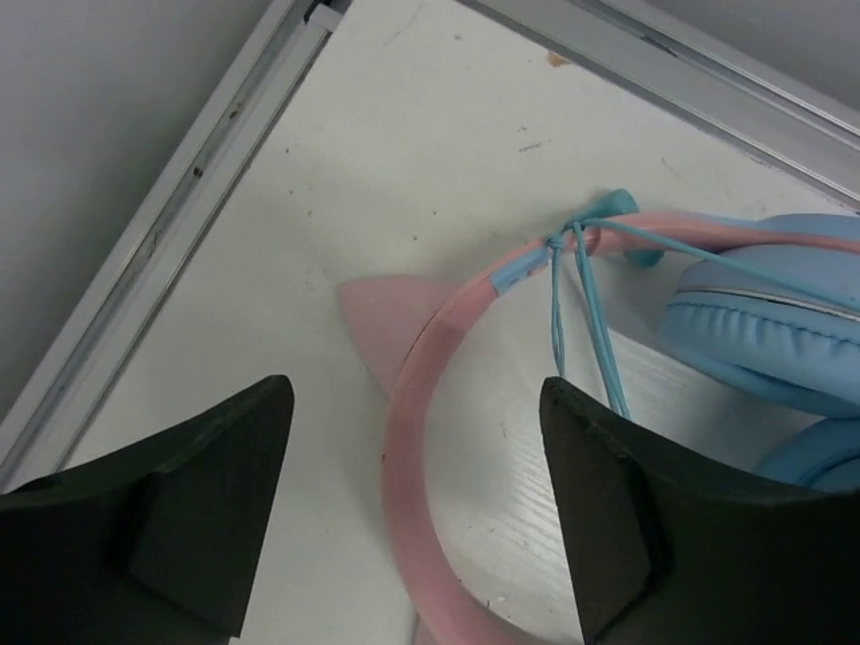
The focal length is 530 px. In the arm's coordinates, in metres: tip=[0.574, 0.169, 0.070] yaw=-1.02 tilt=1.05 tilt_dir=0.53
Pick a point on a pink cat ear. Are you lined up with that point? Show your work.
Pink cat ear: at (386, 309)
Spot straight below the gripper: (414, 393)
Error right in the image ≈ -0.012 m
Error up in the image ≈ 0.034 m
Image right, in the arm's axes = (cos(yaw), sin(yaw)) = (cos(-1.02), sin(-1.02)) = (0.523, -0.852)
Image up, in the arm's axes = (-sin(yaw), cos(yaw)) = (0.852, 0.523)
Move = error right × image right + error up × image up = -0.012 × (0.523, -0.852) + 0.034 × (0.852, 0.523) = (0.023, 0.028) m
New position = tip + move = (0.574, 0.169) + (0.023, 0.028) = (0.597, 0.197) m
Distance to move = √(0.023² + 0.028²) = 0.036 m
Lined up (within 0.02 m)? 0.036 ≥ 0.02, so no
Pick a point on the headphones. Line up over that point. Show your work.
Headphones: at (762, 316)
Spot straight below the gripper: (414, 393)
Error right in the image ≈ 0.105 m
Error up in the image ≈ 0.021 m
Image right, in the arm's axes = (cos(yaw), sin(yaw)) = (cos(-1.02), sin(-1.02)) = (0.523, -0.852)
Image up, in the arm's axes = (-sin(yaw), cos(yaw)) = (0.852, 0.523)
Move = error right × image right + error up × image up = 0.105 × (0.523, -0.852) + 0.021 × (0.852, 0.523) = (0.073, -0.078) m
New position = tip + move = (0.574, 0.169) + (0.073, -0.078) = (0.647, 0.091) m
Distance to move = √(0.073² + (-0.078)²) = 0.107 m
Lined up already (within 0.02 m)? 0.107 ≥ 0.02, so no
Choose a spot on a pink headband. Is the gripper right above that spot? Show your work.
Pink headband: at (454, 618)
Spot straight below the gripper: (414, 393)
Error right in the image ≈ 0.014 m
Error up in the image ≈ -0.082 m
Image right, in the arm's axes = (cos(yaw), sin(yaw)) = (cos(-1.02), sin(-1.02)) = (0.523, -0.852)
Image up, in the arm's axes = (-sin(yaw), cos(yaw)) = (0.852, 0.523)
Move = error right × image right + error up × image up = 0.014 × (0.523, -0.852) + (-0.082) × (0.852, 0.523) = (-0.063, -0.055) m
New position = tip + move = (0.574, 0.169) + (-0.063, -0.055) = (0.511, 0.114) m
Distance to move = √((-0.063)² + (-0.055)²) = 0.084 m
Lined up (within 0.02 m)? 0.084 ≥ 0.02, so no
